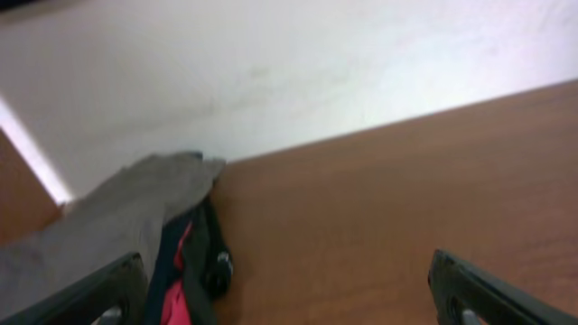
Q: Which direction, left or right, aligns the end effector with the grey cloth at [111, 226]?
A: Left, I think.
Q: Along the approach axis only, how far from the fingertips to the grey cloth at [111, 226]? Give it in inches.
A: Close to 8 in.
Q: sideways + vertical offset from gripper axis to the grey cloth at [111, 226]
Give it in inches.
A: It's 8 in left and 6 in down.
